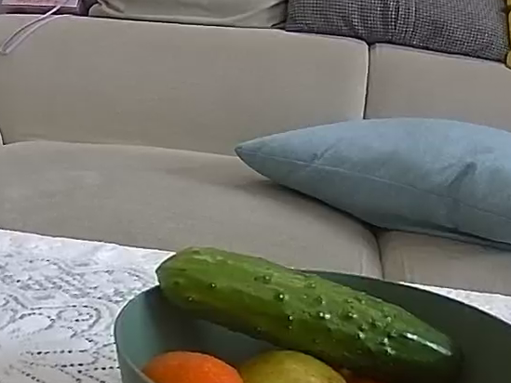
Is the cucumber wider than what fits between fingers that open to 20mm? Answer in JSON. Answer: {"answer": true}
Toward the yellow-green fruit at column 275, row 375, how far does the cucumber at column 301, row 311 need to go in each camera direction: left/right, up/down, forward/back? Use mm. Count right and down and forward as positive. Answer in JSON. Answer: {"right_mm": -14, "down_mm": 27, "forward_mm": -15}
